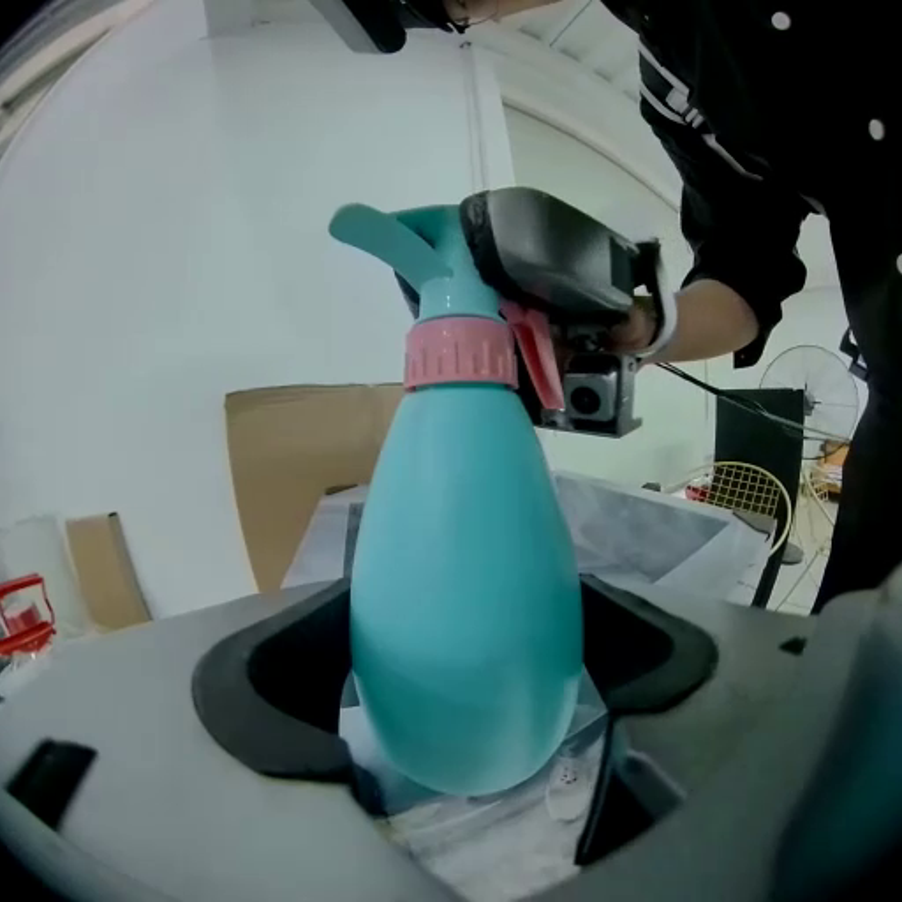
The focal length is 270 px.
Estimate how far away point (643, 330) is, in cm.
12.9
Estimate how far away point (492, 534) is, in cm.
6.9
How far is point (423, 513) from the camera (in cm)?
7.2
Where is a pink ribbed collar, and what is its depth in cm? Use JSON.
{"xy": [462, 354], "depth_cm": 8.1}
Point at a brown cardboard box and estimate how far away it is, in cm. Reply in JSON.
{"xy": [291, 478], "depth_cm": 48.8}
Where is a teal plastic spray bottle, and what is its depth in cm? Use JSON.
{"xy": [465, 601], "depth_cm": 6.3}
